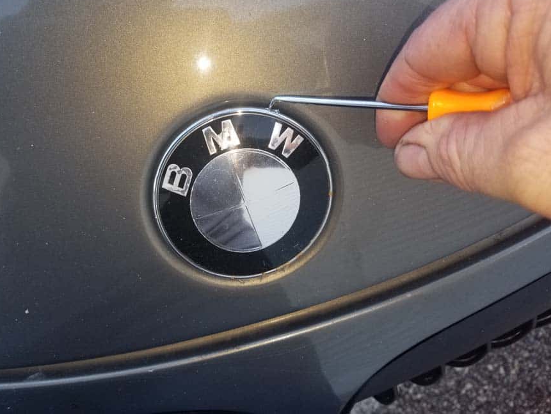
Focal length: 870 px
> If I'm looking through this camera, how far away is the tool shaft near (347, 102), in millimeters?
391
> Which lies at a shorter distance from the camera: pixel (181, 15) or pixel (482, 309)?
pixel (181, 15)
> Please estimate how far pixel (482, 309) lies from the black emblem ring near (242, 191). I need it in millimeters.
147
